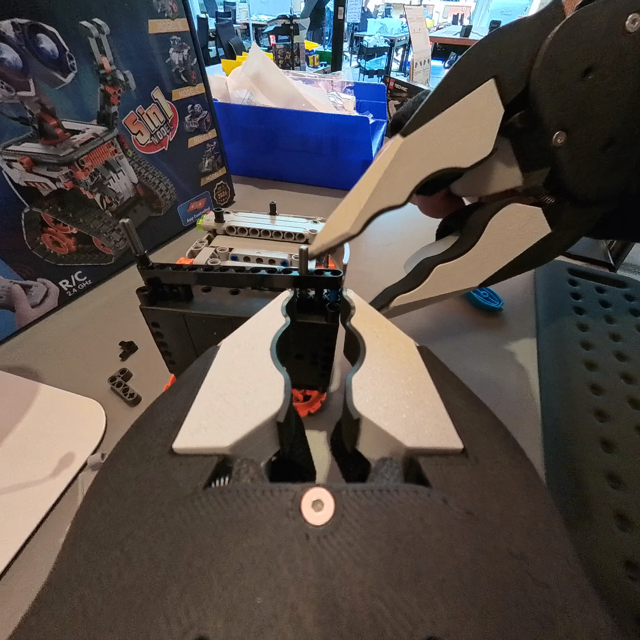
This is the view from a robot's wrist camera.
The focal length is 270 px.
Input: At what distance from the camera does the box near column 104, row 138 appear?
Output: The depth is 24.0 centimetres.
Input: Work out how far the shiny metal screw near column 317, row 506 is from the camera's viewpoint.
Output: Around 5.2 centimetres.
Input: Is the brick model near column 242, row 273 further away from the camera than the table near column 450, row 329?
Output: No.
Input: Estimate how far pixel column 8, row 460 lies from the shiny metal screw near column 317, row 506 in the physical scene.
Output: Close to 24.3 centimetres.
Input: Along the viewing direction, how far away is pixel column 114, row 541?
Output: The depth is 4.8 centimetres.
